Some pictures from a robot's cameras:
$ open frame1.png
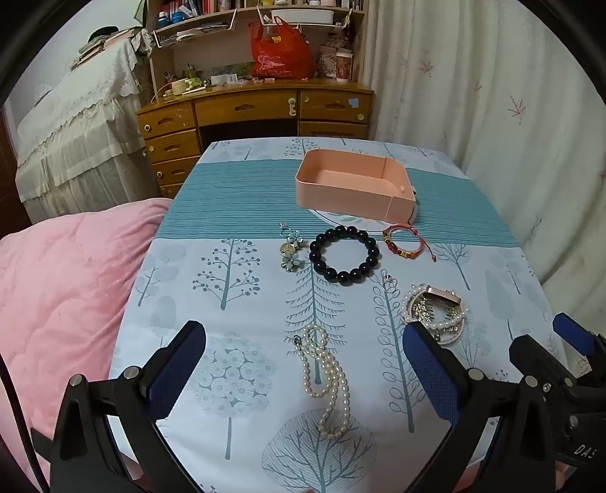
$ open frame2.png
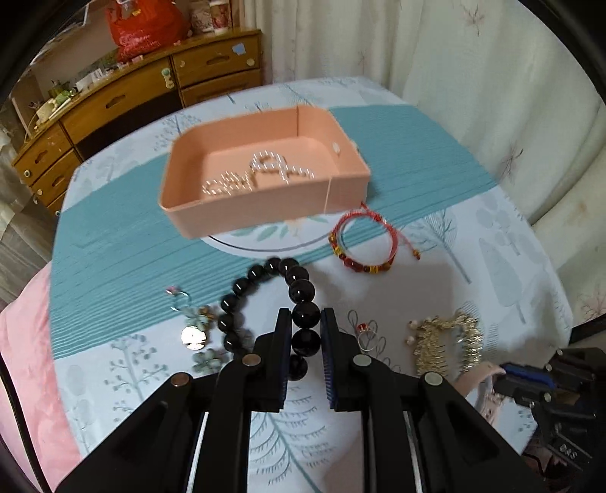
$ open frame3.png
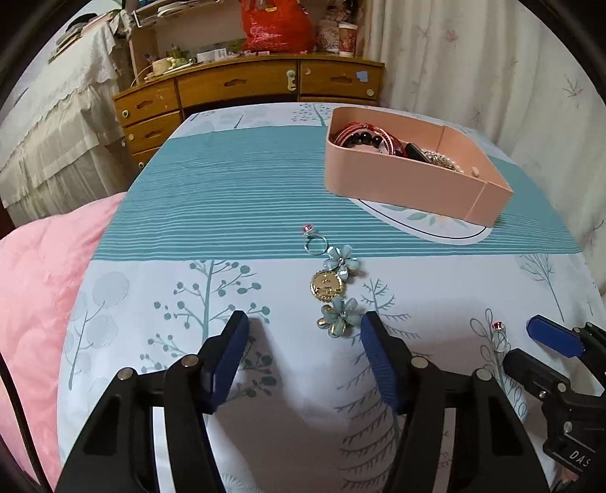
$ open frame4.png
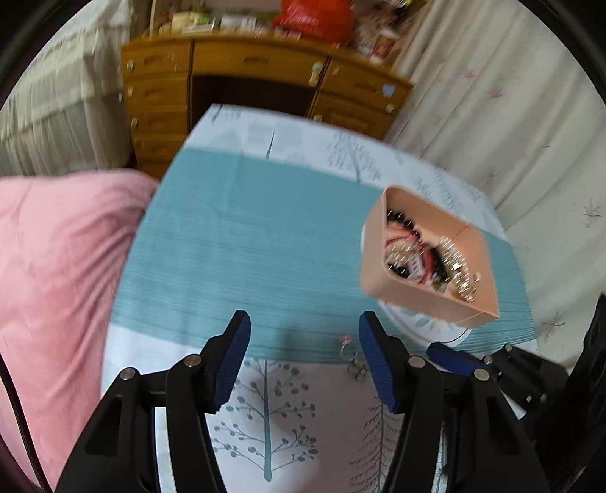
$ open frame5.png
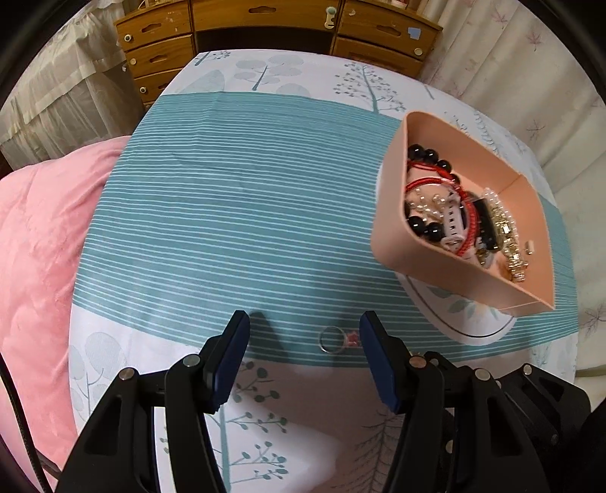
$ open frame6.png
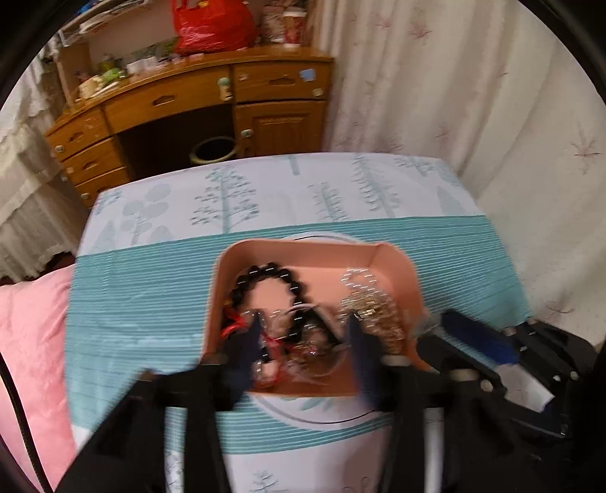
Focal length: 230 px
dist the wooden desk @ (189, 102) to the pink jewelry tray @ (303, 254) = 0.757 metres.
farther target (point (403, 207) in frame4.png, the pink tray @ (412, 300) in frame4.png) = Point (403, 207) in frame4.png.
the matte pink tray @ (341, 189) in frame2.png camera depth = 0.189 metres.
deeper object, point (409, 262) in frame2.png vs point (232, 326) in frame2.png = Point (409, 262) in frame2.png.
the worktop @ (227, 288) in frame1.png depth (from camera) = 0.260 metres.
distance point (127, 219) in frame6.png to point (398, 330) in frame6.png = 0.361 metres.
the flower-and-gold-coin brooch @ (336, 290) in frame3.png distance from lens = 0.137 metres.
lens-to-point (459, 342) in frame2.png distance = 0.160 metres.
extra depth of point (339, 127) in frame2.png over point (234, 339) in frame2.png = 0.053 metres.
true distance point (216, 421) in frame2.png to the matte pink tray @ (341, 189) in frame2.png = 0.182 metres.
